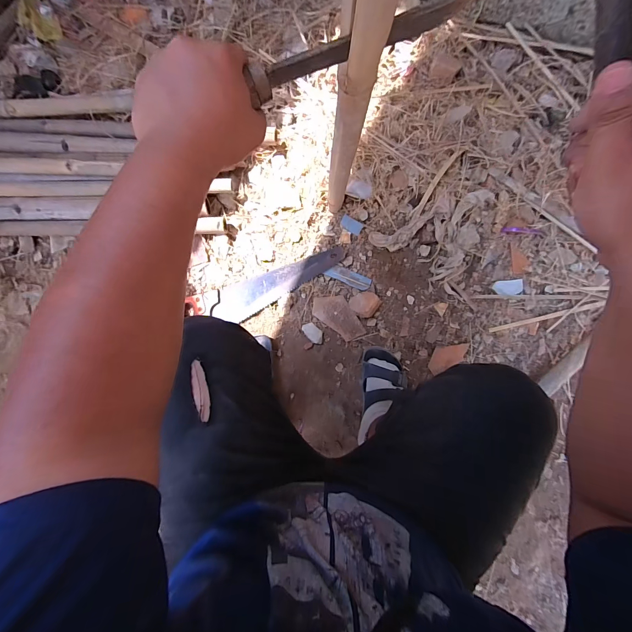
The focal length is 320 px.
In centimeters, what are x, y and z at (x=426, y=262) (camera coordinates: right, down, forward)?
(32.2, -15.4, 91.6)

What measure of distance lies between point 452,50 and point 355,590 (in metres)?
1.323

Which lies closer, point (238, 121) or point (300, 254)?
point (238, 121)

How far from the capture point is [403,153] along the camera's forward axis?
89.1 cm

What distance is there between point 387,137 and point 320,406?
765 mm

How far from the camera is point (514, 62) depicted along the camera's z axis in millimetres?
981

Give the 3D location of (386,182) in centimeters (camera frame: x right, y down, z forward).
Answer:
(19.8, -37.6, 88.9)

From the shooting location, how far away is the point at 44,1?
1.035m

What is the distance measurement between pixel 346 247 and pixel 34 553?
2.702 feet

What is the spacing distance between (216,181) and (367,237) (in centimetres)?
43.3

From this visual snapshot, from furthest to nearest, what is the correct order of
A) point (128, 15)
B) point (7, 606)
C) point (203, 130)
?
1. point (128, 15)
2. point (203, 130)
3. point (7, 606)

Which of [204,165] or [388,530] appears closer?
[204,165]

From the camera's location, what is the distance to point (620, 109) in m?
0.191

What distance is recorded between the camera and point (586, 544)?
0.273 metres

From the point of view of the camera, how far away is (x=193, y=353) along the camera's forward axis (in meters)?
0.399

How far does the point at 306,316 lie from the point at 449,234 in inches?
18.39

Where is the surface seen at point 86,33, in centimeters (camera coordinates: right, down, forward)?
(-74.1, -91.2, 101.2)

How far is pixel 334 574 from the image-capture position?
0.278 m

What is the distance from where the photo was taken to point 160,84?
23.4cm

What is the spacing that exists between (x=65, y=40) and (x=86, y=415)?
1425mm

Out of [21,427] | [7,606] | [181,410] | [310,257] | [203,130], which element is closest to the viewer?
[7,606]

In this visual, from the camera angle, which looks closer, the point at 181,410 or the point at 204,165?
the point at 204,165

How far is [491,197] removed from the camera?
86.8 centimetres
